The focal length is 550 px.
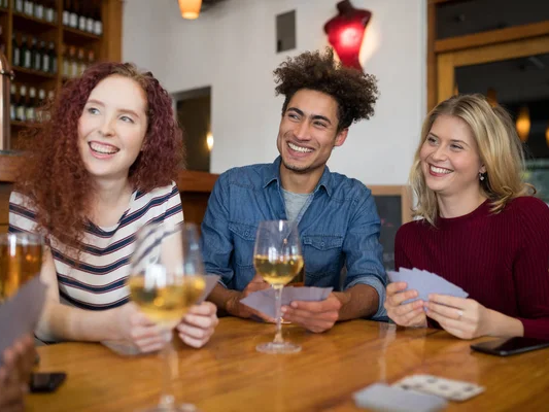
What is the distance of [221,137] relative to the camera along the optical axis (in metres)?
4.86

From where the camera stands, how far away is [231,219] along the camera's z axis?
189cm

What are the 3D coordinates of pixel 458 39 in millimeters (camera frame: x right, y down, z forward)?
(1235, -1114, 3638)

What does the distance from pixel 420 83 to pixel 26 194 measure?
2978 millimetres

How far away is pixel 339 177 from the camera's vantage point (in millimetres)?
1993

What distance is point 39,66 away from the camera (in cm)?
448

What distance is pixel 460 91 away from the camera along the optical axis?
12.3 feet

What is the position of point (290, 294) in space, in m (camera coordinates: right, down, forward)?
(0.03, 0.18, 1.11)

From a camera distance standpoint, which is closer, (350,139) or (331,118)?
(331,118)

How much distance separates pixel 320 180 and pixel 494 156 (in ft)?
1.93

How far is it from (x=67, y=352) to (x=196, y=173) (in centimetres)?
164

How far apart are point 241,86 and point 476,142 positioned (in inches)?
131

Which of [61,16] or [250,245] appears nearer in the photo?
[250,245]

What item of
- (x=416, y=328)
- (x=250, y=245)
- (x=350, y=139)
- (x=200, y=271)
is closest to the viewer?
(x=200, y=271)

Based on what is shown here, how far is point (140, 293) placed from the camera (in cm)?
67

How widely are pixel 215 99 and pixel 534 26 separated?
267cm

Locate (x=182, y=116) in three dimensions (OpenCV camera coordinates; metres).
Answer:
(-1.21, -1.18, 7.25)

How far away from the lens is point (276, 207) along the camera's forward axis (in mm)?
1934

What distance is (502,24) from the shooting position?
3481 millimetres

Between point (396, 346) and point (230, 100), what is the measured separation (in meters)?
4.03

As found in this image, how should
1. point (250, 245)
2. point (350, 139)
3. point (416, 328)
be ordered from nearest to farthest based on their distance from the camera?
point (416, 328) → point (250, 245) → point (350, 139)

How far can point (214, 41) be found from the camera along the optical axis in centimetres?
499

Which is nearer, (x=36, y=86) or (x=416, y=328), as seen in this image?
(x=416, y=328)
